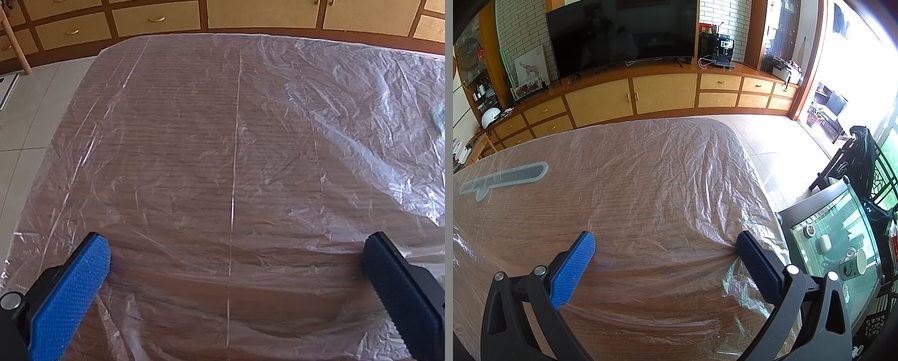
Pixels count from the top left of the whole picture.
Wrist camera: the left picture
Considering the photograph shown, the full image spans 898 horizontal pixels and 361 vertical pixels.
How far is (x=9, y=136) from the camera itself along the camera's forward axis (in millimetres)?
1163

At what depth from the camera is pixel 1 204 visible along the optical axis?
98.5cm

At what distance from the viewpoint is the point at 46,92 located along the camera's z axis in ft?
4.233

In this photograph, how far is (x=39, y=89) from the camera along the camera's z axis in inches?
51.35

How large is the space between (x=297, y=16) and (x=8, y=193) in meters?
1.510

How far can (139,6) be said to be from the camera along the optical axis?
3.963ft

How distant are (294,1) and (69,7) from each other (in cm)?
108.1

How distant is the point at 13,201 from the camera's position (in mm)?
990

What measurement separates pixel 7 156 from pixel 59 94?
389 millimetres

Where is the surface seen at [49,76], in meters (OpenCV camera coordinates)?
(-0.925, -0.531, 1.352)

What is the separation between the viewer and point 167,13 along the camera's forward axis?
125.2cm

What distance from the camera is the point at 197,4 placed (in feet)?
4.013

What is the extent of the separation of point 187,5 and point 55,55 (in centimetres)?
77.3

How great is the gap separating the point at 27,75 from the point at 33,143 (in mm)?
554

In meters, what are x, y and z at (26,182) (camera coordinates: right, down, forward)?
(-0.776, 0.025, 1.032)

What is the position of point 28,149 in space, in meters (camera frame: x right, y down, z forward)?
(-0.837, -0.117, 1.117)

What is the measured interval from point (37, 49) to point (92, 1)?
450 mm

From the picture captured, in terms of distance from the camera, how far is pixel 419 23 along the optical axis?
4.100ft
